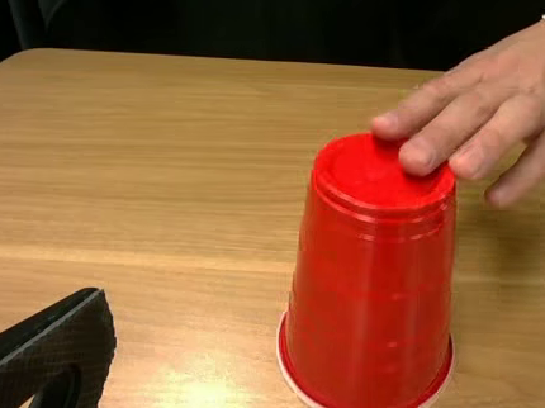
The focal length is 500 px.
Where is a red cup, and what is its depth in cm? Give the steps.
Pixel: (364, 332)
Endpoints: (297, 265), (448, 298)
Apparent size = sqrt((448 - 297)**2 + (298 - 265)**2) = 155 px
True size ~ 6.9 cm
Distance from the camera = focal length * true size / apparent size = 500 * 6.9 / 155 = 22.3 cm
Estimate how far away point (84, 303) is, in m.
0.074
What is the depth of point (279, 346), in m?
0.262
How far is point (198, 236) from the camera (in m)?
0.335
